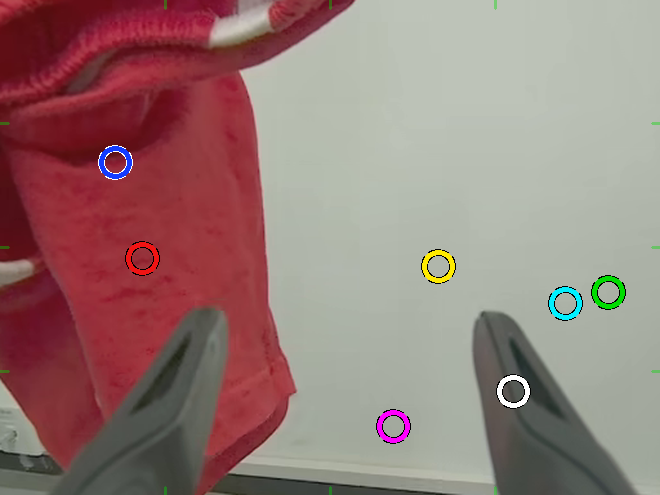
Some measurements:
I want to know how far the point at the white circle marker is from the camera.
It's 9.0 centimeters away.

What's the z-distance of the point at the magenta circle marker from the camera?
That's 77.8 centimeters.

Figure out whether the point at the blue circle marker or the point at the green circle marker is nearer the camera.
Looks like the point at the blue circle marker.

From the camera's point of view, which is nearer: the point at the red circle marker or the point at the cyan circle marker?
The point at the red circle marker is in front.

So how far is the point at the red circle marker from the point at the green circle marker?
It's about 54.7 centimeters.

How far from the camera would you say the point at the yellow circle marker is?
Its depth is about 68.2 centimeters.

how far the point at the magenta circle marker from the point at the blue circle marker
My estimate is 65.8 centimeters.

